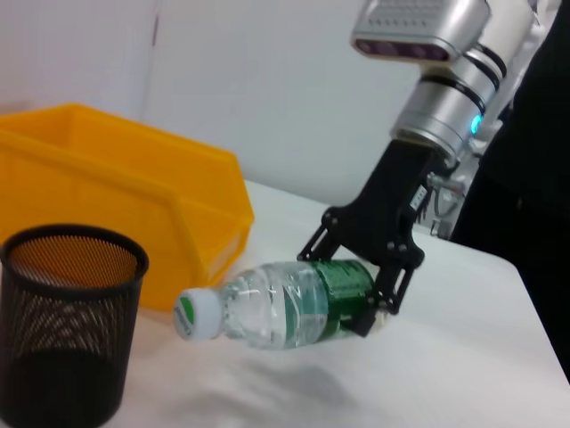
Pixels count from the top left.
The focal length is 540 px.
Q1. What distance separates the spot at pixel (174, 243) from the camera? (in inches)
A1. Roughly 17.2 in

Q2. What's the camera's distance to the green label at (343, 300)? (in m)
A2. Roughly 0.371 m

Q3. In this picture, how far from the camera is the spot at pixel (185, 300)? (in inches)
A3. Roughly 12.6 in

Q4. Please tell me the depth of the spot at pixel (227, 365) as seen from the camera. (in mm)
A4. Roughly 428 mm

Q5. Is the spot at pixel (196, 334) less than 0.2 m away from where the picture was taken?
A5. No

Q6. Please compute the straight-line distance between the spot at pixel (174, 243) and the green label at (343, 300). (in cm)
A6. Roughly 14.8 cm

